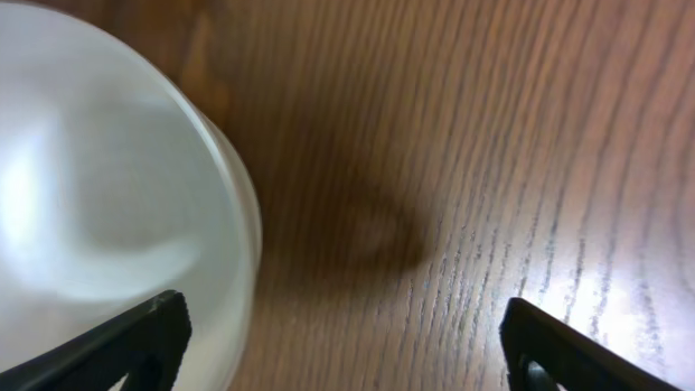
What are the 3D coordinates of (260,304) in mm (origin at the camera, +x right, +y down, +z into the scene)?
(-31, 39, 129)

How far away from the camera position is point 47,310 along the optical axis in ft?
0.436

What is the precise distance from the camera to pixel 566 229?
0.120 m

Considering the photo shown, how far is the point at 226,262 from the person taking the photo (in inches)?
4.96

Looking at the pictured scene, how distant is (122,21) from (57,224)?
7.6cm

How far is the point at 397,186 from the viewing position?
0.121 metres

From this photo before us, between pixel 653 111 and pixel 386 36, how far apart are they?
8.6 cm

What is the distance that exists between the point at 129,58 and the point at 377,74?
8.3cm

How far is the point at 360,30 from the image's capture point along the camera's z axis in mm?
116

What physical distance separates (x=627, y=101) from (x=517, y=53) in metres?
0.037

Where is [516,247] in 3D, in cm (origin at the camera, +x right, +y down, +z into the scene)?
(5.6, 1.7, 12.1)

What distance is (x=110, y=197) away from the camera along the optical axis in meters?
0.126

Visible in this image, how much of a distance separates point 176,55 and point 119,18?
0.023 meters

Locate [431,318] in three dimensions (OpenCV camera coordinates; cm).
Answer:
(2.9, 4.3, 12.6)

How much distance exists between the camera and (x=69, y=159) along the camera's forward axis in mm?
125

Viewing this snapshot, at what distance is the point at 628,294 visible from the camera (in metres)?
0.121

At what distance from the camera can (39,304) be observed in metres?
0.133

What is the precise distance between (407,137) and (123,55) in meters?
0.098
